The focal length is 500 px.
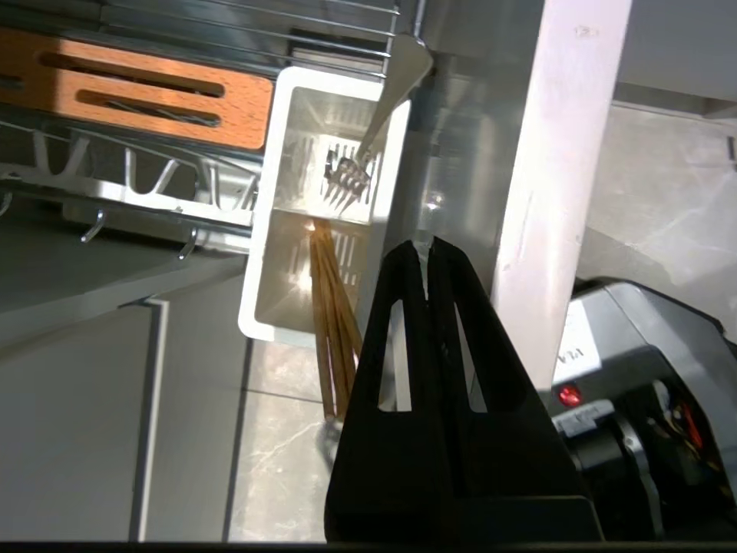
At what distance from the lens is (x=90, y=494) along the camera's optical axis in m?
0.415

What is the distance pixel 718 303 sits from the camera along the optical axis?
33.42 inches

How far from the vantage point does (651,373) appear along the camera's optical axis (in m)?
0.627

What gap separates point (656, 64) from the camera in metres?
0.665

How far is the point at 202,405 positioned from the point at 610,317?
1.782 ft

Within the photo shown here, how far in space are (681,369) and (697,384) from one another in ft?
0.090

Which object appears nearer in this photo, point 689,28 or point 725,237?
point 689,28

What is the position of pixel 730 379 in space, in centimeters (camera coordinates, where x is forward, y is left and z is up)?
(61.1, -45.7, -13.1)

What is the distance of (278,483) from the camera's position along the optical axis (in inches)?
35.57

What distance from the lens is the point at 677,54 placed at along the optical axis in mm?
625

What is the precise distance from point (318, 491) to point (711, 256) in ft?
2.654

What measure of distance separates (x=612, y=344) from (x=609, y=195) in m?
0.350

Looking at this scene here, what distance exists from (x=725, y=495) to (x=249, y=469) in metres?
0.735

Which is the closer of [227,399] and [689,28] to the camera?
[689,28]

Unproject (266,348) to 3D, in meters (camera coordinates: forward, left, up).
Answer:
(0.891, 0.184, -0.129)

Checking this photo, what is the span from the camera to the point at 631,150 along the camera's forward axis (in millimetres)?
856

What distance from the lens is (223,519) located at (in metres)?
0.866

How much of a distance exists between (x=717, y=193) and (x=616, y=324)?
0.408 meters

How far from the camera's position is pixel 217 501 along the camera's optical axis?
0.815 meters

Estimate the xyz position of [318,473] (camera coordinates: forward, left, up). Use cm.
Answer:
(89.7, 9.0, -35.8)

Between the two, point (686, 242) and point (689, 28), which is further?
point (686, 242)
